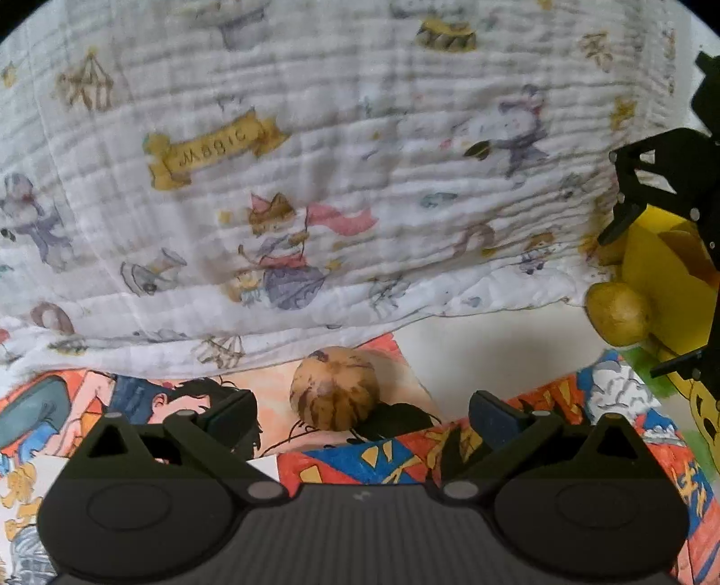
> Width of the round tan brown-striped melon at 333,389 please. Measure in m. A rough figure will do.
roughly 0.05 meters
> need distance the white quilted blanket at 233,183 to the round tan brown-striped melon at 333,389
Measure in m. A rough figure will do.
Somewhere around 0.12 meters.
